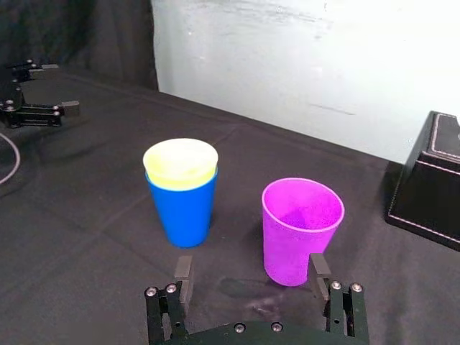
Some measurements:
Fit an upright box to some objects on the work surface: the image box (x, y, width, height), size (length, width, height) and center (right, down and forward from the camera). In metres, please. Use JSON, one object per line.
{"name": "blue plastic cup", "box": [146, 170, 72, 78], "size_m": [0.058, 0.019, 0.076], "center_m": [-0.041, 0.044, 0.262]}
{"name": "purple plastic cup", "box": [262, 178, 83, 108], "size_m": [0.062, 0.062, 0.082], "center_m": [0.056, 0.057, 0.244]}

